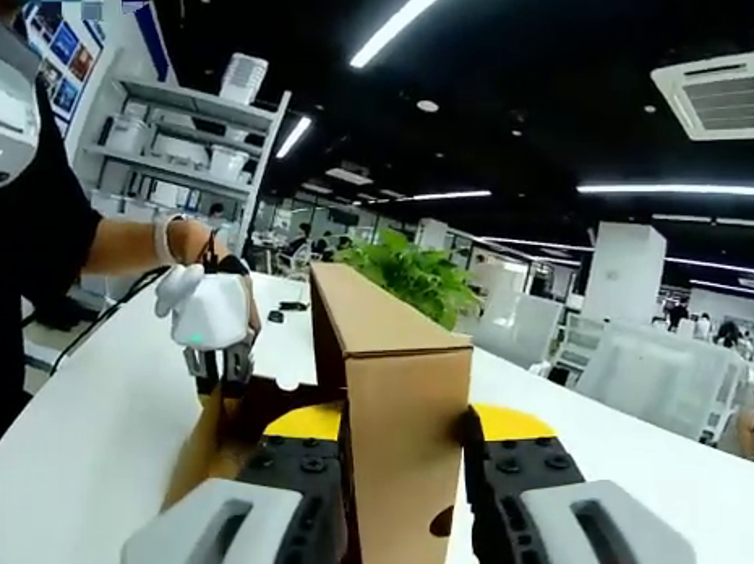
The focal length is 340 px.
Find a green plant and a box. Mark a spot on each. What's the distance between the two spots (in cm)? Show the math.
Green plant: at (422, 277), depth ≈ 78.3 cm
Box: at (389, 367), depth ≈ 9.8 cm
Gap in the image plane ≈ 6.5 cm
Depth gap = 78.3 − 9.8 = 68.5 cm
Distance = √(gap in the image plane² + depth gap²) = √(6.5² + 68.5²) = 68.8 cm
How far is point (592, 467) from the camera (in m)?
0.427
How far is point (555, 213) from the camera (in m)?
5.130
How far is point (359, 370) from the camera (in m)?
0.096
